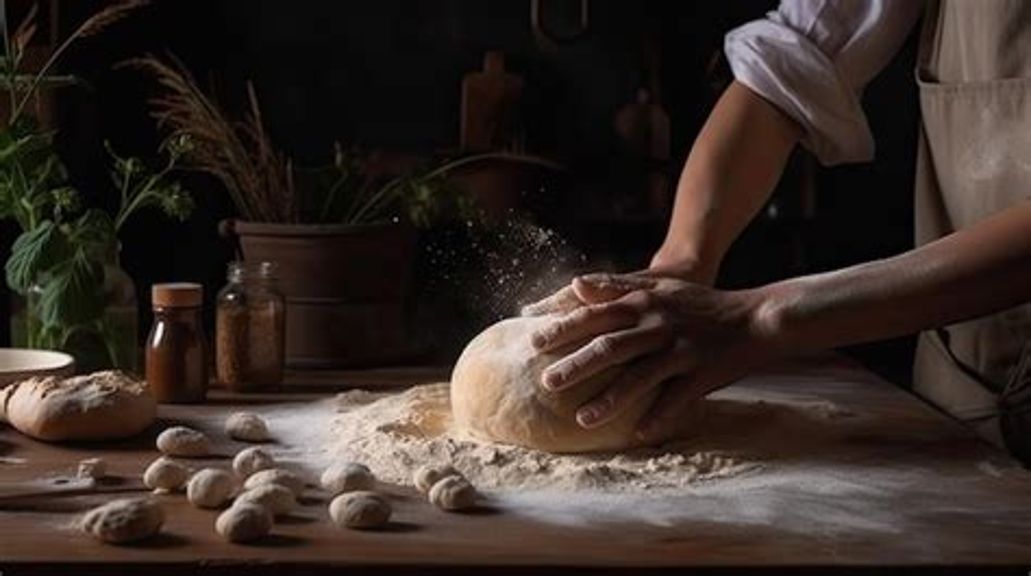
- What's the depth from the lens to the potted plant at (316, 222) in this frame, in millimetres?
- about 2158 mm
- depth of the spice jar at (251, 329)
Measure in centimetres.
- about 197.1 cm
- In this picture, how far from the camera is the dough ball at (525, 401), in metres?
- about 1.705 m
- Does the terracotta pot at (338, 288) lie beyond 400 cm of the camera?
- nope
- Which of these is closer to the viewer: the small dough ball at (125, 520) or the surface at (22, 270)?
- the small dough ball at (125, 520)
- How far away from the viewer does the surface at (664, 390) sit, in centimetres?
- about 171.4 cm
